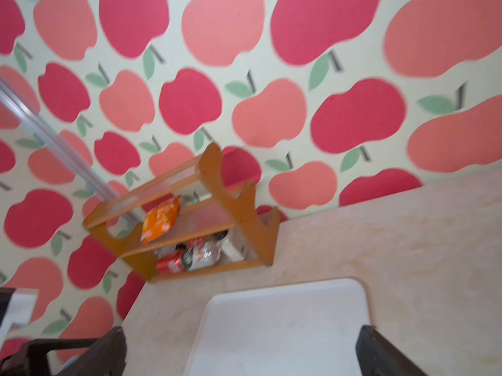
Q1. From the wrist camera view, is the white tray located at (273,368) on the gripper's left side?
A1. No.

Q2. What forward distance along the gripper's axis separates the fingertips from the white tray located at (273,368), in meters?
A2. 0.201

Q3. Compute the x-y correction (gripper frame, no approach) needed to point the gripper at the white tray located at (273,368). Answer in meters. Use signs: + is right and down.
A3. [0.062, 0.349]

